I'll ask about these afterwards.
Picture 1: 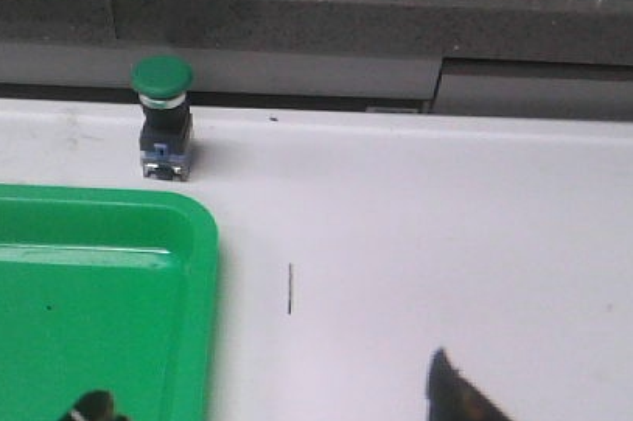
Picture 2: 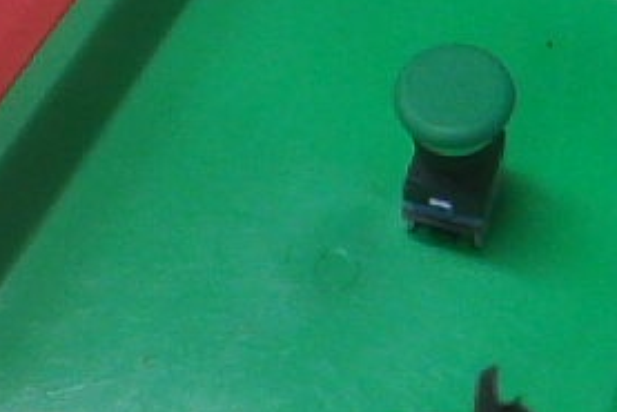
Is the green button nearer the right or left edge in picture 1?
left
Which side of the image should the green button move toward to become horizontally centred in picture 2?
left
